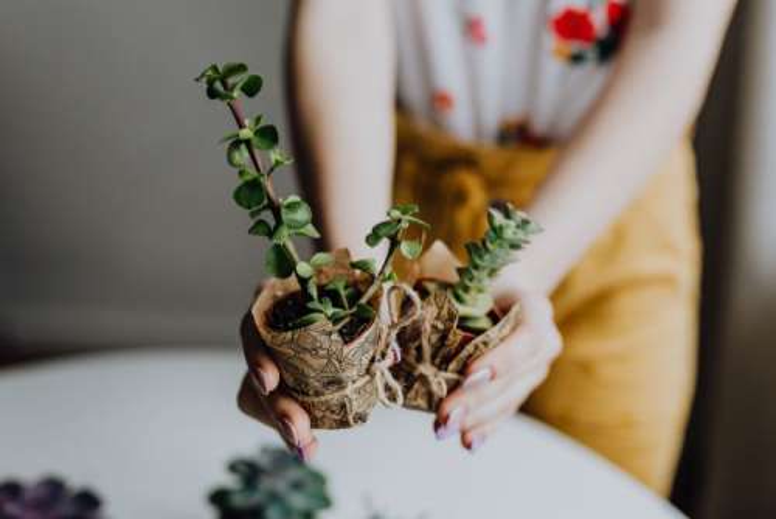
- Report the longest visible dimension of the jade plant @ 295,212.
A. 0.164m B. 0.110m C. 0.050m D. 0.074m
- A
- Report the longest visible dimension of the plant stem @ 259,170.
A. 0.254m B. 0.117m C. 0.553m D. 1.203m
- B
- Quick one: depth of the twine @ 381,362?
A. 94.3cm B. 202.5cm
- A
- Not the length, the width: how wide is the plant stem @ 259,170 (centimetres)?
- 0.4cm
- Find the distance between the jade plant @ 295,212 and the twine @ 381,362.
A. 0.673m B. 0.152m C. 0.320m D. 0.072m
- B
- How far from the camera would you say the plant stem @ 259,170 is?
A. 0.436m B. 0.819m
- B
